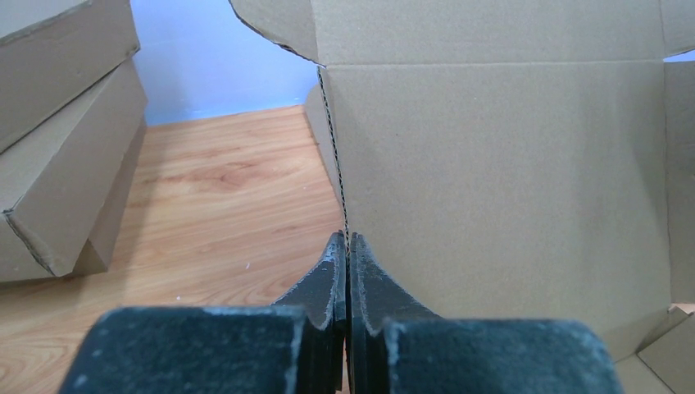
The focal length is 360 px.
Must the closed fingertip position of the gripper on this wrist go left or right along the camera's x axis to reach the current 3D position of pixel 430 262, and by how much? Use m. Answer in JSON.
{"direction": "right", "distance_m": 0.043}

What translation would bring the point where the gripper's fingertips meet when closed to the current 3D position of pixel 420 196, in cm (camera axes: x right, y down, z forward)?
(3.7, -1.9, 3.7)

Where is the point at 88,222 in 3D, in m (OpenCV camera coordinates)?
(-0.209, 0.018, 0.276)

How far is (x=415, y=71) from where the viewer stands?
0.182 m

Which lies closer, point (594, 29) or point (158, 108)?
point (594, 29)

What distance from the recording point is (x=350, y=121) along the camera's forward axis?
0.563ft

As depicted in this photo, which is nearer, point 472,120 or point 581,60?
point 472,120

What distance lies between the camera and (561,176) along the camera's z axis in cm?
22.3

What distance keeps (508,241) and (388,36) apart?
13.5 cm

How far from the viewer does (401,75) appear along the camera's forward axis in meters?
0.179

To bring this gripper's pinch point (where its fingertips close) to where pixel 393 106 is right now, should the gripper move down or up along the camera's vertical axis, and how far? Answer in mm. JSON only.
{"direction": "up", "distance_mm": 65}

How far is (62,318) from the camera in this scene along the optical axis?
0.286 meters

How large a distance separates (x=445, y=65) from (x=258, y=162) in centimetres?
32.1

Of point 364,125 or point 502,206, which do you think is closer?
point 364,125

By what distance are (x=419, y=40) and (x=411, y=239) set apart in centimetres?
10.3

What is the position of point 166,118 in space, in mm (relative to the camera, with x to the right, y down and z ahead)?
(-278, -121, 523)

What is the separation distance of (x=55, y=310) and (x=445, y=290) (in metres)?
0.316

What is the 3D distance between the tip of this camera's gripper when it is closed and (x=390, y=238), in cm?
3.8

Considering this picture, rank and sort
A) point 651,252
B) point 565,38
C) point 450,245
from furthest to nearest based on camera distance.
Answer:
point 651,252 > point 565,38 > point 450,245

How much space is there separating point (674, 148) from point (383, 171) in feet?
0.756

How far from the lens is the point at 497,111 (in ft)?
0.661

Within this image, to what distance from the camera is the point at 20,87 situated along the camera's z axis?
9.88 inches

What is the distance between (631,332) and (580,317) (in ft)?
0.232

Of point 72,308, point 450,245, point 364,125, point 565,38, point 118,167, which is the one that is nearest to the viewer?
point 364,125

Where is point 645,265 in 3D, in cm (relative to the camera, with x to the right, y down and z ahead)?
(21.9, 4.9, 26.3)

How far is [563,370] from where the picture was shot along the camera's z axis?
3.1 centimetres

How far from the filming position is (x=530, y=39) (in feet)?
0.682
